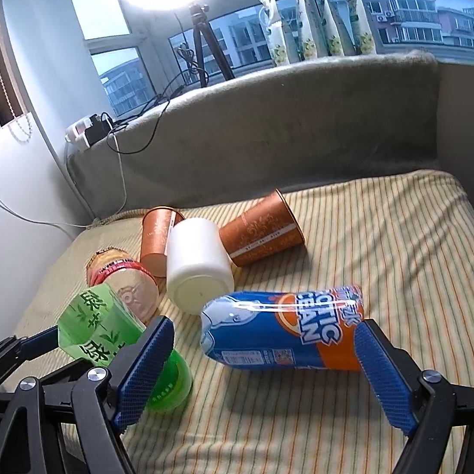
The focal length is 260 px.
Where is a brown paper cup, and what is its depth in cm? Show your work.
Position in the image: (266, 229)
Opposite edges: (247, 209), (271, 254)
Apparent span = sqrt((271 - 247)**2 + (254 - 209)**2) = 51 px
Actual span ~ 5.8 cm
Distance = focal length * actual span / apparent span = 260 * 5.8 / 51 = 29.6 cm
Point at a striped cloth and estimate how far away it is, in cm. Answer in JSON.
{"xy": [273, 453], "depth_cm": 15.3}
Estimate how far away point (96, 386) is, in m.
0.062
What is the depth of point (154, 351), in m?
0.091
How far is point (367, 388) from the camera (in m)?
0.172
